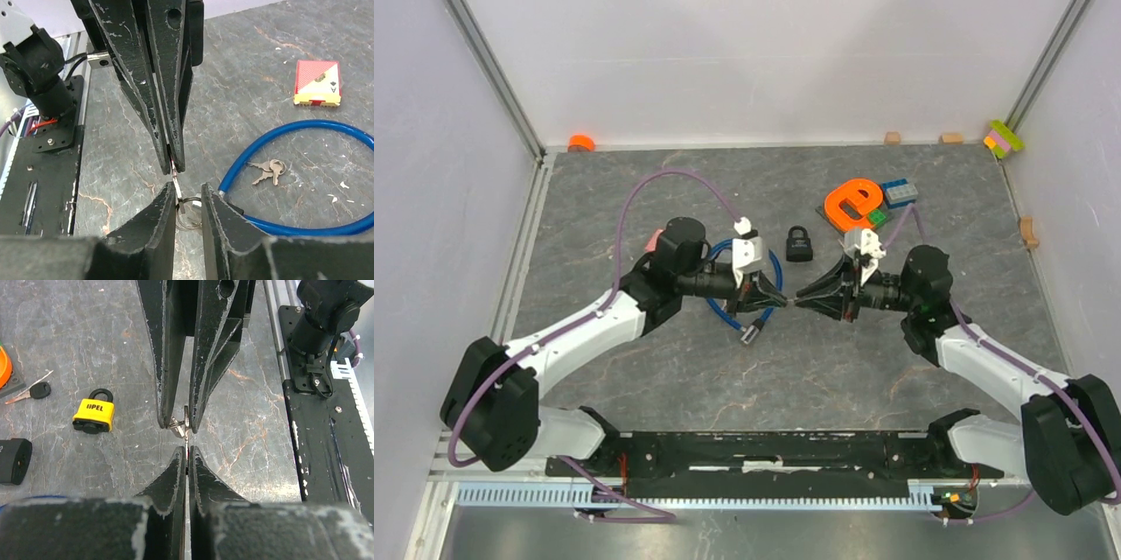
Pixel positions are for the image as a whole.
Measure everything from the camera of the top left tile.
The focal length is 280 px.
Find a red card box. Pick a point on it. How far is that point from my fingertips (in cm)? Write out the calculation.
Where the fingertips would meet: at (189, 187), depth ≈ 15.0 cm
Red card box: at (318, 82), depth ≈ 43.5 cm
Ahead = object depth - fingertip depth = 43.5 - 15.0 = 28.5 cm
Right of the fingertips ≈ 19.9 cm
Down from the fingertips ≈ -13.1 cm
Distance = √(ahead² + right² + down²) = √(28.5² + 19.9² + (-13.1)²) = 37.1 cm
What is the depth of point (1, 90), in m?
0.600
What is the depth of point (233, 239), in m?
0.076
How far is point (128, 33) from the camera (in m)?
0.135
